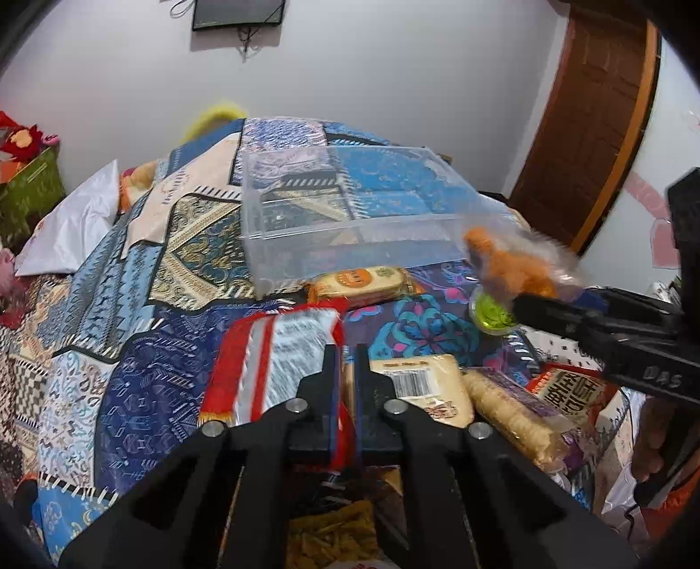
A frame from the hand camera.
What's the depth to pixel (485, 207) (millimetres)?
Roughly 267 mm from the viewpoint.

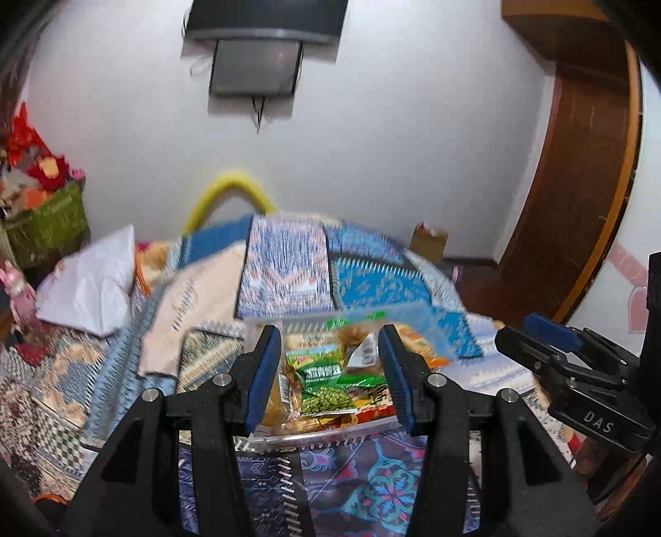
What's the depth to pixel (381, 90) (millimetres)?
Roughly 1053 mm from the viewpoint.

